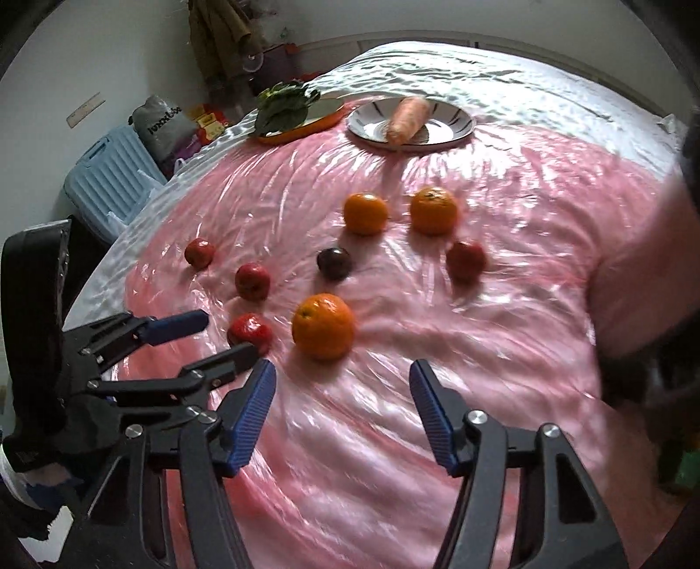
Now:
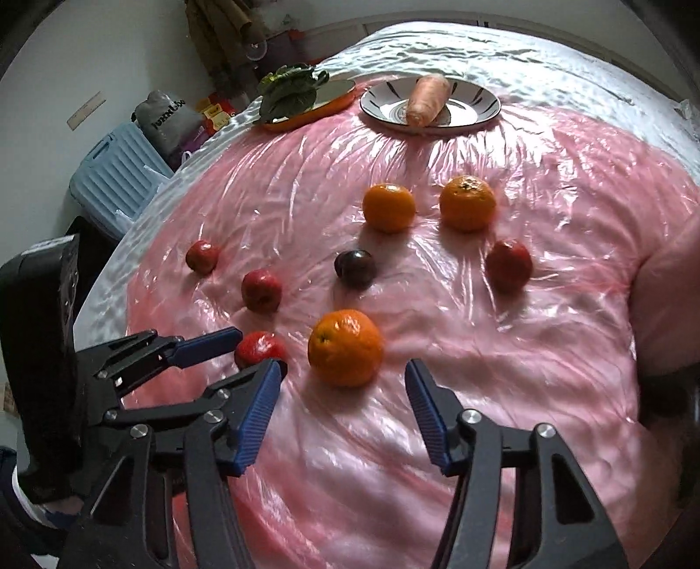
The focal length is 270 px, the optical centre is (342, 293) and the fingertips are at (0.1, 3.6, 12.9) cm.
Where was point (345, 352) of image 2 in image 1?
[322, 326]
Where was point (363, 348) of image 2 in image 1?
[337, 322]
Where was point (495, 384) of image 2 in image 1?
[452, 356]
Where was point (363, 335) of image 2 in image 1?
[339, 313]
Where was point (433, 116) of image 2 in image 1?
[411, 135]
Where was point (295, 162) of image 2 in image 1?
[286, 173]
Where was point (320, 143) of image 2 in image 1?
[309, 157]
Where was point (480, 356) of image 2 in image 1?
[438, 332]
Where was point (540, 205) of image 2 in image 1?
[499, 211]
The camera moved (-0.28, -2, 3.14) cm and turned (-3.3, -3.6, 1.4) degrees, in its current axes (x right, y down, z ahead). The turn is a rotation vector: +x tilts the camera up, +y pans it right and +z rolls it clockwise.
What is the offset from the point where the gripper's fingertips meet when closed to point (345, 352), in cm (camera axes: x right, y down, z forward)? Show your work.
In image 1: (322, 326)
Lens distortion: small
Corrected for the turn = (322, 326) rotated by (3.3, 3.6, -1.4) degrees = (340, 311)
Parallax in y = 311 - 352 = -41 px
Pixels from centre = 311 - 293 = 18 px
Depth = (focal length × move down - pixels from centre × move ahead) / parallax = (270 × (-2) - 18 × 3.14) / (-41) = (-540 - 56.52) / (-41) = -596.52 / (-41) = 14.5 cm
Right of the camera = (x - centre x) × depth / focal length = (345 - 342) × 14.5 / 270 = 0.2 cm
Down from the camera = (y - centre y) × depth / focal length = (352 - 293) × 14.5 / 270 = 3.2 cm
From the fingertips = (right, down, depth) - fingertips = (0.2, 3.2, 14.5) - (0.1, 3.6, 12.9) = (0.1, -0.4, 1.6) cm
Between the fingers? no
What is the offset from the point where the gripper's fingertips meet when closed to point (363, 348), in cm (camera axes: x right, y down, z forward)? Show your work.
In image 1: (337, 322)
Lens distortion: small
Corrected for the turn = (337, 322) rotated by (3.3, 3.6, -1.4) degrees = (354, 306)
Parallax in y = 306 - 348 = -42 px
Pixels from centre = 306 - 293 = 13 px
Depth = (focal length × move down - pixels from centre × move ahead) / parallax = (270 × (-2) - 13 × 3.14) / (-42) = (-540 - 40.82) / (-42) = -580.82 / (-42) = 13.8 cm
Right of the camera = (x - centre x) × depth / focal length = (363 - 342) × 13.8 / 270 = 1.1 cm
Down from the camera = (y - centre y) × depth / focal length = (348 - 293) × 13.8 / 270 = 2.8 cm
From the fingertips = (right, down, depth) - fingertips = (1.1, 2.8, 13.8) - (0.1, 3.6, 12.9) = (1.0, -0.8, 0.9) cm
Between the fingers? maybe
